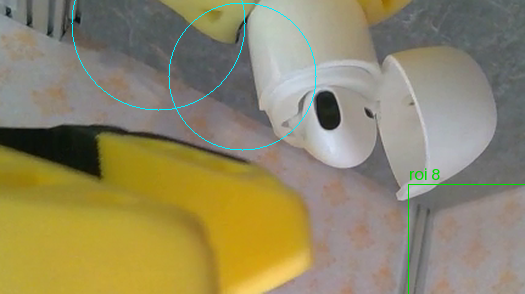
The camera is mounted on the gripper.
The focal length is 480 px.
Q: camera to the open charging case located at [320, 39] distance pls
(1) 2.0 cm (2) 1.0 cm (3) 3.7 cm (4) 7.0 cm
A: (4)
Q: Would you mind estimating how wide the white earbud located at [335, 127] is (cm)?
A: 1.3 cm.
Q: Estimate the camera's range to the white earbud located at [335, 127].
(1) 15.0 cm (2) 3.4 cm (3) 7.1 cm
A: (3)
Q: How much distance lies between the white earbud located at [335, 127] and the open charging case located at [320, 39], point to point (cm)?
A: 1.3 cm.
